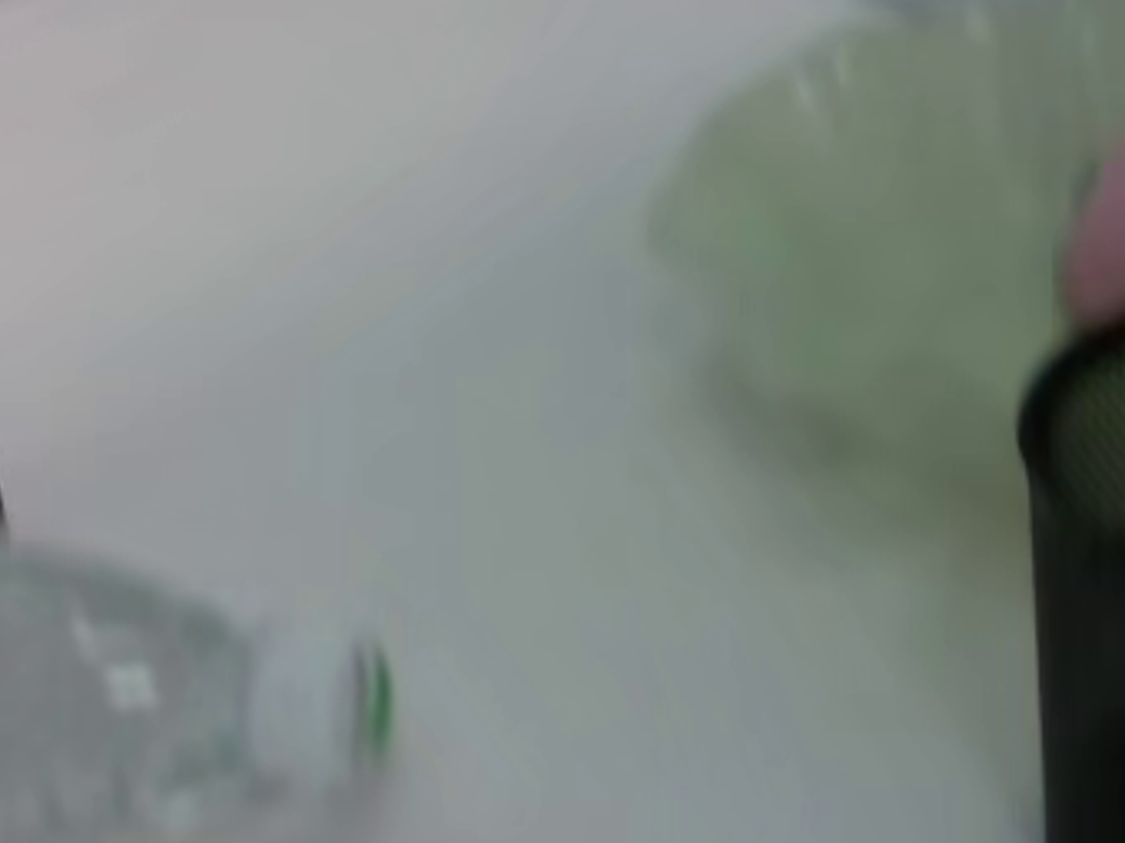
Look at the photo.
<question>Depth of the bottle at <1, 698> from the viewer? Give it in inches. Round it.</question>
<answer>16 in</answer>
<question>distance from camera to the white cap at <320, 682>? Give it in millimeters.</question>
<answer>386 mm</answer>
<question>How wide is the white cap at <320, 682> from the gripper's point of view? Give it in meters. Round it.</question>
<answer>0.03 m</answer>
